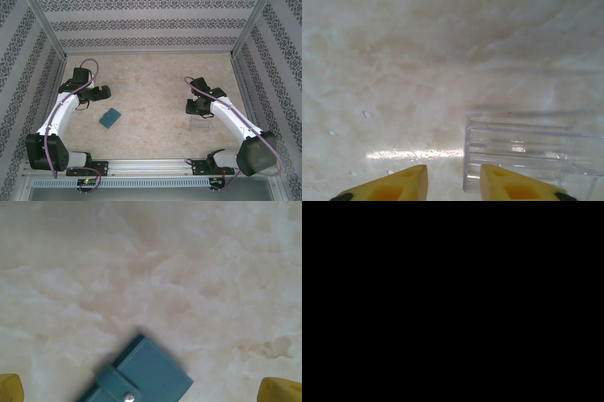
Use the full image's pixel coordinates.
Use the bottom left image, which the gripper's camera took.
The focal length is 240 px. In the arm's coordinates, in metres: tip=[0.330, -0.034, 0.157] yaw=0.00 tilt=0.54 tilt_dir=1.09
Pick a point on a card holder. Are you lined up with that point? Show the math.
Card holder: at (154, 380)
Going straight down, the gripper lands at: (100, 338)
Error right in the picture ≈ 0.049 m
Error up in the picture ≈ -0.039 m
Picture right, in the arm's axes = (cos(yaw), sin(yaw)) = (cos(0.00), sin(0.00)) = (1.000, 0.000)
Picture up, in the arm's axes = (-sin(yaw), cos(yaw)) = (0.000, 1.000)
Move = error right · picture right + error up · picture up = 0.049 · (1.000, 0.000) + (-0.039) · (0.000, 1.000) = (0.049, -0.039) m
Goal = tip + move = (0.330, -0.034) + (0.049, -0.039) = (0.379, -0.073) m
Distance to move = √(0.049² + (-0.039)²) = 0.063 m
Lined up (within 0.02 m)? 0.063 ≥ 0.02, so no
